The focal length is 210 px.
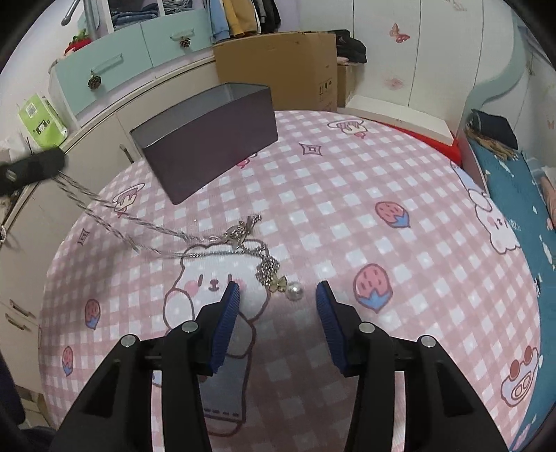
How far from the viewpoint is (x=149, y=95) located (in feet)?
1.771

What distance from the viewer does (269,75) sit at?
65.6 centimetres

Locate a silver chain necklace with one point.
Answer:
(267, 271)

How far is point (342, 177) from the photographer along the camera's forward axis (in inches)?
7.34

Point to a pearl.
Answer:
(295, 291)

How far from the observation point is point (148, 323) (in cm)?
12.3

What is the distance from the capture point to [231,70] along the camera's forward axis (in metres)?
0.694

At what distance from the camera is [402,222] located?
15.0 cm

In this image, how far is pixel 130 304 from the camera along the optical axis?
0.436ft

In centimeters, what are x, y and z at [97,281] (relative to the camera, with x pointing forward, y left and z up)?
(14.7, 17.5, -4.7)

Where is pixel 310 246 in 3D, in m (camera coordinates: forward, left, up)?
(0.148, -0.021, -0.009)

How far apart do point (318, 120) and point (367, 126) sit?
0.220ft

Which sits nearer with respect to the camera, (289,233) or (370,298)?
(370,298)

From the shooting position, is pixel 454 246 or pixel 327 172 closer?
pixel 454 246

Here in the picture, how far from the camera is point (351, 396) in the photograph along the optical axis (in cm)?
8.7

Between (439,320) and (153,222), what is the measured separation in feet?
0.810

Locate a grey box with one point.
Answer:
(211, 145)

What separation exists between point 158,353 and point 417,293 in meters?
0.148

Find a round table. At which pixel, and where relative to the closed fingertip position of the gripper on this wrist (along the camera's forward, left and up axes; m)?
(434, 264), offset (-0.004, -0.112, 0.014)

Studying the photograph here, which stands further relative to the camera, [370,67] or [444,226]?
[370,67]

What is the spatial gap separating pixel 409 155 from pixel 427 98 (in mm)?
1281
